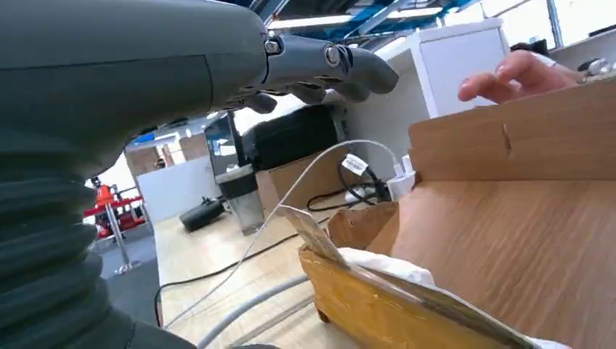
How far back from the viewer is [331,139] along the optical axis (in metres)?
0.804

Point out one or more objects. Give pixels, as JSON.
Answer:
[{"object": "box", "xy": [508, 145]}]

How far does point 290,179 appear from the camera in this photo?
73.4 cm

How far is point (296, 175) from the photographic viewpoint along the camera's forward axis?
741 mm

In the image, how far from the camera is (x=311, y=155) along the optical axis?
0.771 metres
